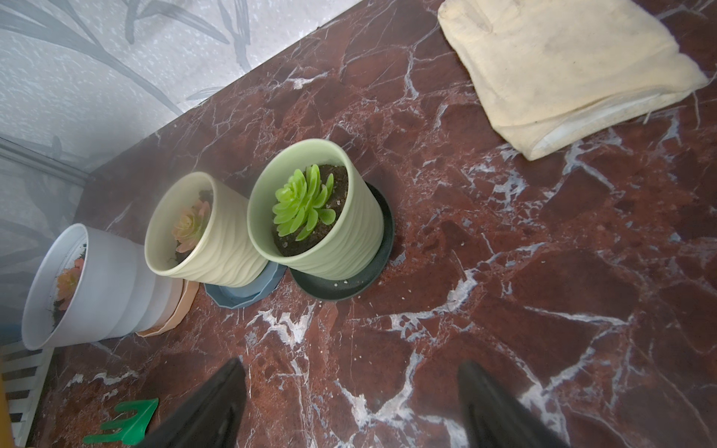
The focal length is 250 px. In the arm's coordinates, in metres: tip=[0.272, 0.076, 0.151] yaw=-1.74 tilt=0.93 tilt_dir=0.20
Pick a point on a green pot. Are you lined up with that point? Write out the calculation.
Green pot: at (337, 258)
Where the gripper would land if lowered straight down: (424, 350)
Gap right in the picture ≈ -0.051 m
Gap up in the picture ≈ 0.065 m
Picture right, in the arm's axes = (cos(yaw), sin(yaw)) = (cos(-1.74), sin(-1.74)) = (-0.168, -0.986)
Picture up, in the arm's axes = (-sin(yaw), cos(yaw)) = (0.986, -0.168)
Move = gap right · picture right + gap up · picture up = -0.051 · (-0.168, -0.986) + 0.065 · (0.986, -0.168) = (0.073, 0.039) m
New position = tip + move = (0.272, 0.076) + (0.073, 0.039) = (0.345, 0.115) m
Length of the move = √(0.073² + 0.039²) = 0.083 m
Lined up (within 0.02 m)? 0.083 ≥ 0.02, so no
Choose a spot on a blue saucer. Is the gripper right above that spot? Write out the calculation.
Blue saucer: at (230, 297)
Where the gripper would land if lowered straight down: (424, 350)
Gap right in the picture ≈ -0.234 m
Gap up in the picture ≈ 0.049 m
Picture right, in the arm's axes = (cos(yaw), sin(yaw)) = (cos(-1.74), sin(-1.74)) = (-0.168, -0.986)
Picture up, in the arm's axes = (-sin(yaw), cos(yaw)) = (0.986, -0.168)
Move = gap right · picture right + gap up · picture up = -0.234 · (-0.168, -0.986) + 0.049 · (0.986, -0.168) = (0.088, 0.222) m
New position = tip + move = (0.272, 0.076) + (0.088, 0.222) = (0.360, 0.298) m
Length of the move = √(0.088² + 0.222²) = 0.239 m
Lined up (within 0.02 m)? 0.239 ≥ 0.02, so no
